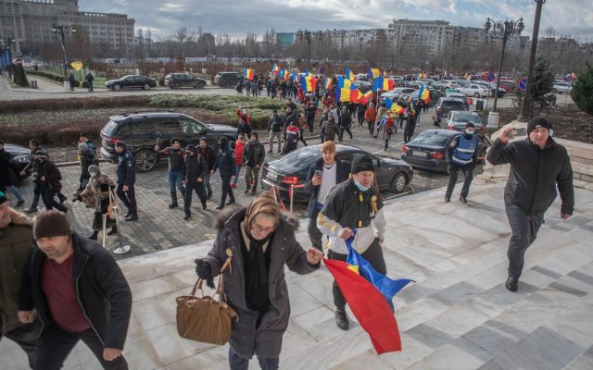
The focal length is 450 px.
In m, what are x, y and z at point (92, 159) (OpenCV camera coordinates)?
(-4.78, -0.60, 10.62)

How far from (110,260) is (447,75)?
79.5 metres

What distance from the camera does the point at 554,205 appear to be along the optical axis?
9.80 metres

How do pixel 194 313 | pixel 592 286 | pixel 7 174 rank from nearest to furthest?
pixel 194 313 → pixel 592 286 → pixel 7 174

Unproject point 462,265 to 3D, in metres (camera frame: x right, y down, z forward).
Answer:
(2.45, 1.19, 6.68)

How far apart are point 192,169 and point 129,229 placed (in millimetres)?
1812

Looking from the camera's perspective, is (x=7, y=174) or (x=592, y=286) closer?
(x=592, y=286)

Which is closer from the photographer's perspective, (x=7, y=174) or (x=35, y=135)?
(x=7, y=174)

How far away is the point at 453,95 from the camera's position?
31.1 m

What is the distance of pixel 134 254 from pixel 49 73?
188ft

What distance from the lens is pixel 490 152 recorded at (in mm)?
5336

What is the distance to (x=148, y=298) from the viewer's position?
570 centimetres

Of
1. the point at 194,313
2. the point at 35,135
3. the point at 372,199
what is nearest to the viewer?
the point at 194,313

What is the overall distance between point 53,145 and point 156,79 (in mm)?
34059

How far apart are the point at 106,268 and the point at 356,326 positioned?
2.85 meters

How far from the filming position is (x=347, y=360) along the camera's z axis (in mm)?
4066

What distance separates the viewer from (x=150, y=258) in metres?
7.55

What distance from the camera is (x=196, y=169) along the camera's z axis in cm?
997

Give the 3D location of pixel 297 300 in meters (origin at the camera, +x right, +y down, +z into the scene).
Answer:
(0.02, 1.43, 5.64)

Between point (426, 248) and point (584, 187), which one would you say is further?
point (584, 187)

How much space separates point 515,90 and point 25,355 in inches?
1304

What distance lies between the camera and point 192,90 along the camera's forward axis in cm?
4384

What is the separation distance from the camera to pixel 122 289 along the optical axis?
3.16 metres
